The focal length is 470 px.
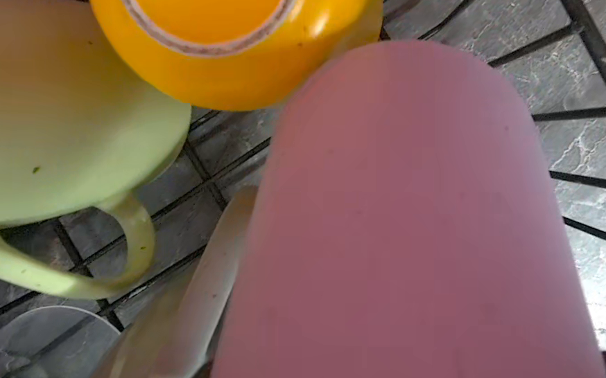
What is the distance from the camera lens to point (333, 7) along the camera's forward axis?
12.5 cm

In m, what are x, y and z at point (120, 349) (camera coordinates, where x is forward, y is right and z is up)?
(0.188, -0.059, -0.049)

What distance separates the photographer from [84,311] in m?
0.276

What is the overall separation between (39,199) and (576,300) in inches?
6.44

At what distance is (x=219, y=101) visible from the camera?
0.141 meters

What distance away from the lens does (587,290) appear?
238 mm

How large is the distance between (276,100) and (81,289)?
11.0cm

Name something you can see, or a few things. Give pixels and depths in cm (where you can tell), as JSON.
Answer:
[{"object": "pale green mug", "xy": [35, 109], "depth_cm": 16.0}, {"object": "lilac tumbler", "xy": [408, 280]}]

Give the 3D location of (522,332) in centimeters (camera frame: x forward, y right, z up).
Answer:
(6.9, 3.3, -2.0)

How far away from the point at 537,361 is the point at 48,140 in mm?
153

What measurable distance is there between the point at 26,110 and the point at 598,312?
10.60 inches

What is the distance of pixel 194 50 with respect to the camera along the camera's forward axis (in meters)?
0.130

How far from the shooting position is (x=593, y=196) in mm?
226

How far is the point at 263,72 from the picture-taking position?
132 millimetres

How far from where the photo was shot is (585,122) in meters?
0.219
